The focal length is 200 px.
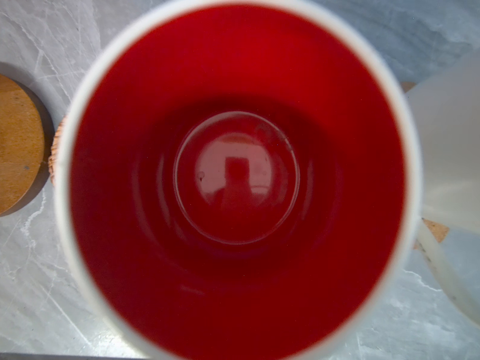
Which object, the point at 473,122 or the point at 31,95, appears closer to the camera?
the point at 473,122

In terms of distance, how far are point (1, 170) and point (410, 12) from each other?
1.123 feet

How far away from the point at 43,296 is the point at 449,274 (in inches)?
10.67

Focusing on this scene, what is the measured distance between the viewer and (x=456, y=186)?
0.079m

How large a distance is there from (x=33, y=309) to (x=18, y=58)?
19.1 centimetres

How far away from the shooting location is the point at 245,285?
0.081 m

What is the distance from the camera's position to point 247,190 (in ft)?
0.409

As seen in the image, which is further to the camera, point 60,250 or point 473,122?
point 60,250

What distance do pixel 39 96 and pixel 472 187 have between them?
26.7 cm

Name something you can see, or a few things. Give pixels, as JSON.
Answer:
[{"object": "cream white cup", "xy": [477, 156]}]

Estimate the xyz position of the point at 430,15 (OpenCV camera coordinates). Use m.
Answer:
(0.154, -0.125, 0.165)

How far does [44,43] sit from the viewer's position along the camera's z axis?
15.7cm

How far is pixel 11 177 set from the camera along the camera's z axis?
14.8 centimetres

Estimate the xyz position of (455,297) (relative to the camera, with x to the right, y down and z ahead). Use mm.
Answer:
(100, 51, 98)

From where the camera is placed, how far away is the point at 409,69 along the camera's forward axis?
165mm

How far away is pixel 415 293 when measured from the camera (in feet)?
0.547

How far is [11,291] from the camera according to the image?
15.9 cm

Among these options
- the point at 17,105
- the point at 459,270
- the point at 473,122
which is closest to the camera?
the point at 473,122
